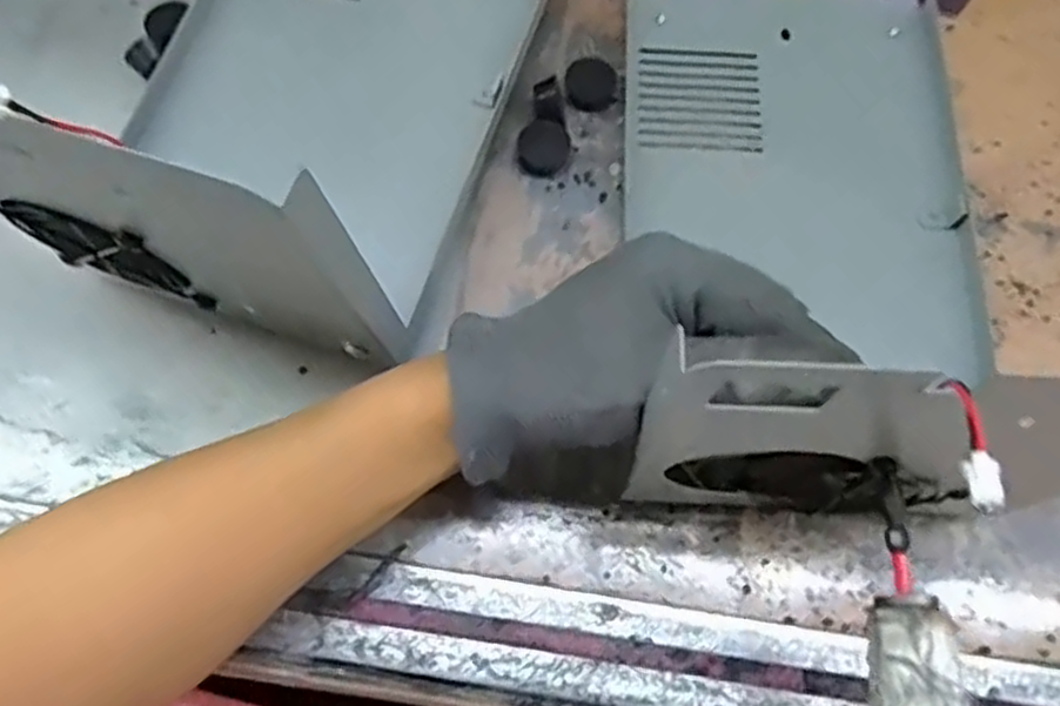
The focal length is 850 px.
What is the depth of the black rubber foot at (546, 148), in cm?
40.9
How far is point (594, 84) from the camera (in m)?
0.421
